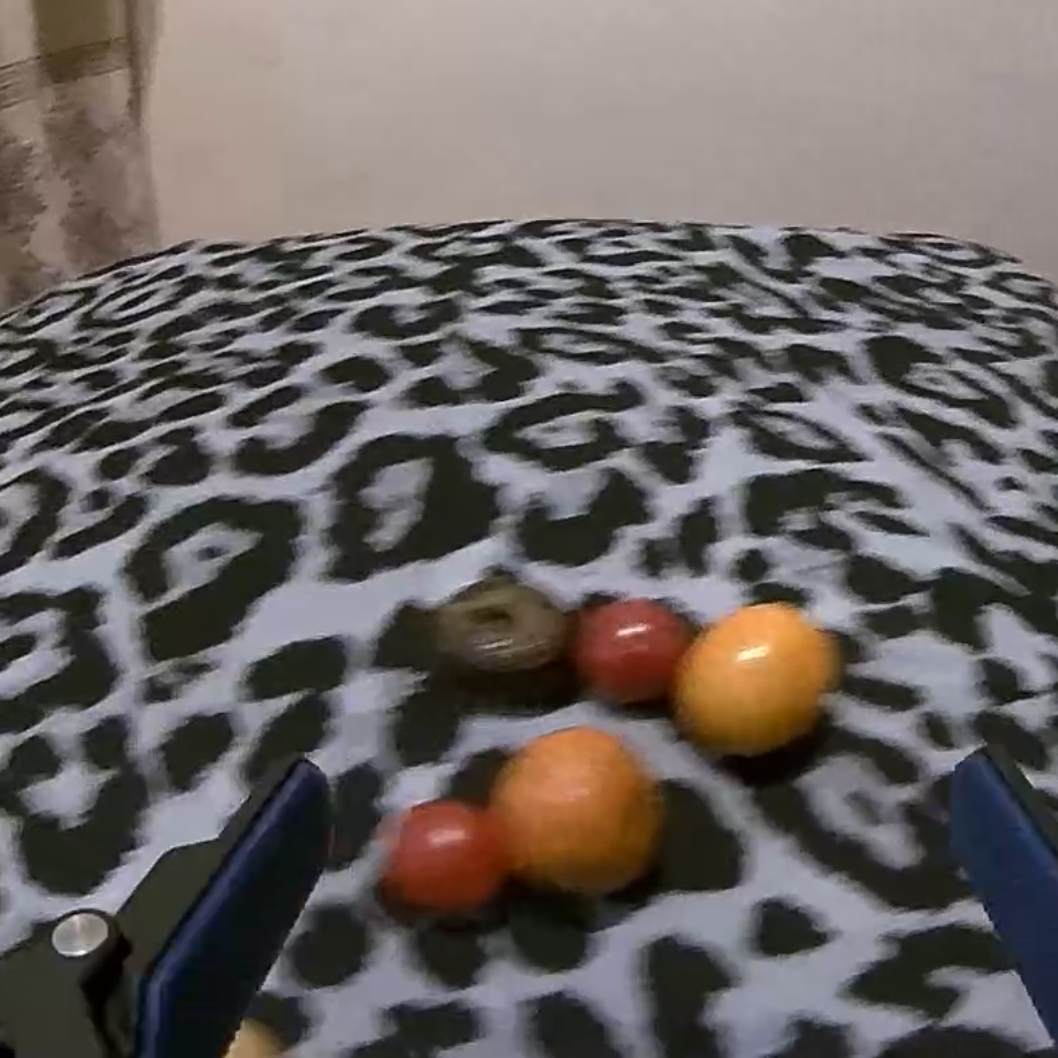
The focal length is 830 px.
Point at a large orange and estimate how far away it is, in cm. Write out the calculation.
Position in the image: (578, 808)
Edges: (507, 843), (654, 781)
Span in the image = sqrt((654 - 507)^2 + (843 - 781)^2) = 160 px
True span: about 3.6 cm
Depth = focal length * true span / span in the image = 830 * 3.6 / 160 = 18.7 cm
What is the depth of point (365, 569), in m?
0.264
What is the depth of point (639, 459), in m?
0.314
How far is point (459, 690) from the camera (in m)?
0.230
